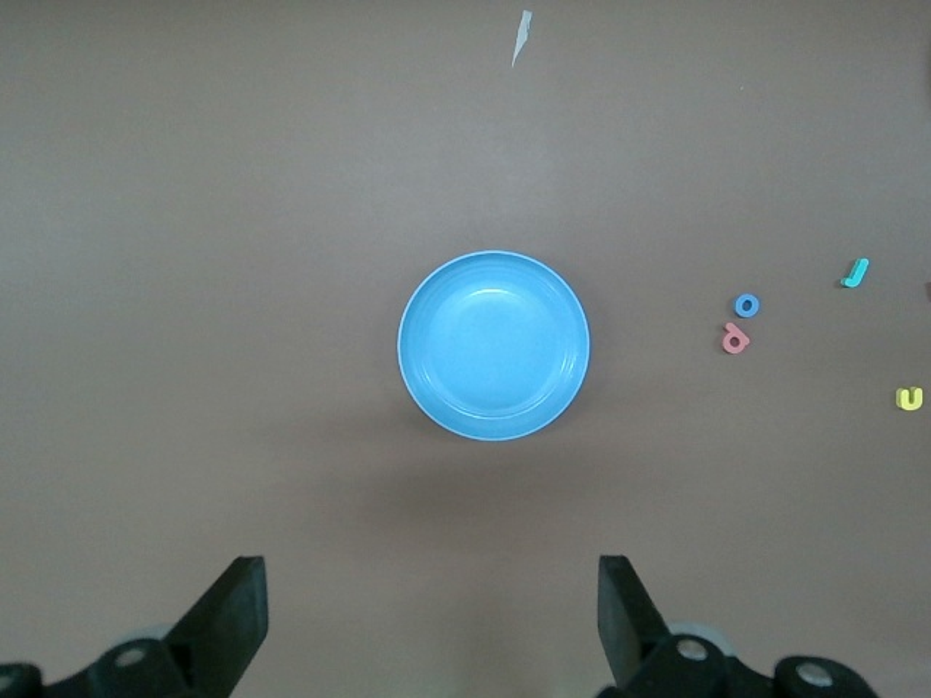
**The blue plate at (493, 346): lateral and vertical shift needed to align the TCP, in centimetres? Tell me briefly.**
You'd go 3.5 cm right and 3.3 cm up.

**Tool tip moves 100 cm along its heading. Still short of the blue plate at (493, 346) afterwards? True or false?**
False

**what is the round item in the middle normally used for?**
It's normally used for serving or holding food.

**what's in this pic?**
A blue plate on a plain grey-brown surface, with a few small colourful letter shapes to its right and two dark gripper fingers at the bottom edge.

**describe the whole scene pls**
The camera looks down at a plain grey-brown surface with a round blue plate near the middle. Four small letter-shaped pieces in blue, pink, teal and yellow are scattered on the right, and a pale sliver of material lies near the top. Two dark gripper fingers reach in from the bottom corners.

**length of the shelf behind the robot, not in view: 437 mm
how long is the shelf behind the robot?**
The shelf behind the robot is 437 mm long.

